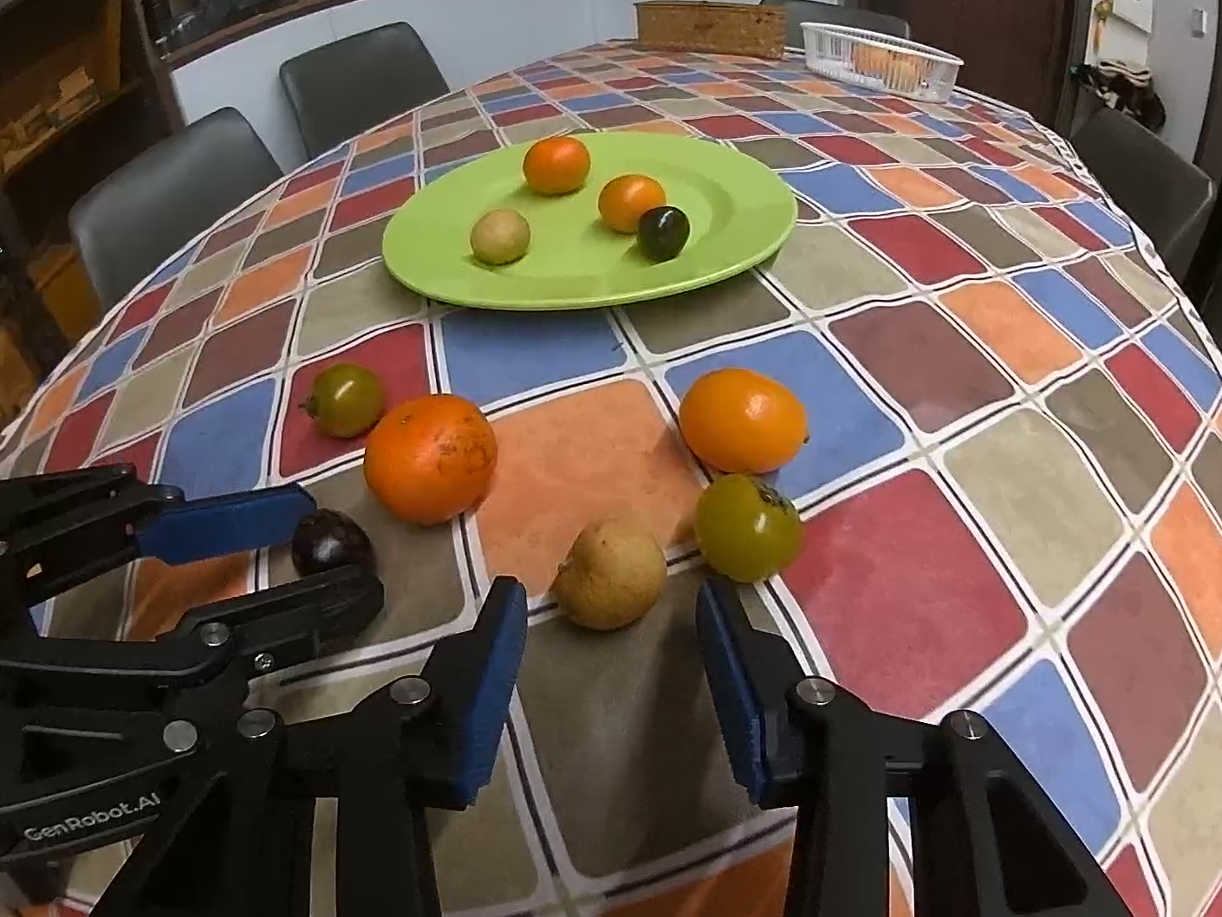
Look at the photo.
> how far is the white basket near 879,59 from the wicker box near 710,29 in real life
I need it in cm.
31.6 cm.
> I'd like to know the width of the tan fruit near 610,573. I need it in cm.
2.9 cm.
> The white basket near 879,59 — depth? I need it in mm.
507 mm.
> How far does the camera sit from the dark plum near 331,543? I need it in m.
0.130 m.
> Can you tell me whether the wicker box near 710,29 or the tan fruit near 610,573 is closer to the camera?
The tan fruit.
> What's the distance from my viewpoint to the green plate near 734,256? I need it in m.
0.208 m.
